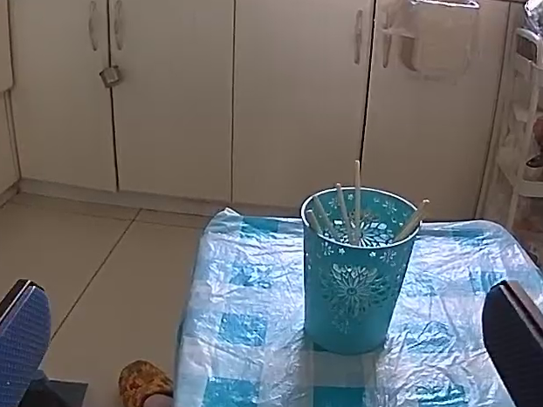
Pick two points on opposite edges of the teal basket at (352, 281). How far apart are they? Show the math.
Physical span ~ 10.8 cm
Edges: (304, 273), (406, 270)
Apparent span = sqrt((406 - 304)**2 + (273 - 270)**2) = 102 px
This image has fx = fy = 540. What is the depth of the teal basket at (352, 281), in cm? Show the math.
Depth = focal length * physical span / apparent span = 540 * 10.8 / 102 = 57.2 cm
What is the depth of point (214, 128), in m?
1.54
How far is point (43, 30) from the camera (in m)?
1.50
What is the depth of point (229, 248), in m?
0.77
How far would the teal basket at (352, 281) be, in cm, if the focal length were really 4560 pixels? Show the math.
Depth = focal length * physical span / apparent span = 4560 * 10.8 / 102 = 482.8 cm
